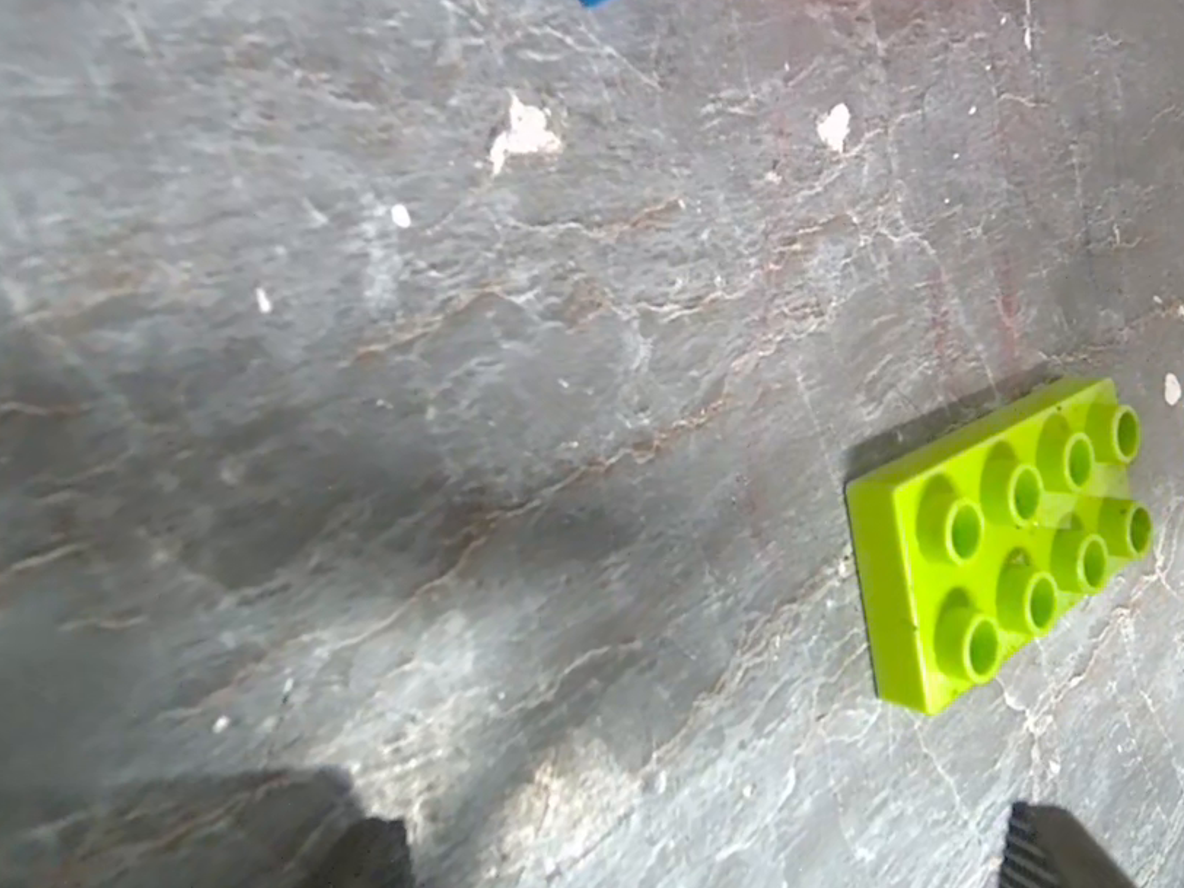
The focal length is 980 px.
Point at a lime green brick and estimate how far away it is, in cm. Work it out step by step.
Location: (996, 527)
Endpoints: (949, 435), (1045, 632)
Span in the image = sqrt((1045 - 949)^2 + (632 - 435)^2) = 219 px
Actual span ≈ 3.2 cm
Depth = focal length * actual span / span in the image = 980 * 3.2 / 219 = 14.3 cm
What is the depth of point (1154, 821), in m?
0.196
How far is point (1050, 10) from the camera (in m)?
0.185
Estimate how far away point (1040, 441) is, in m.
0.154
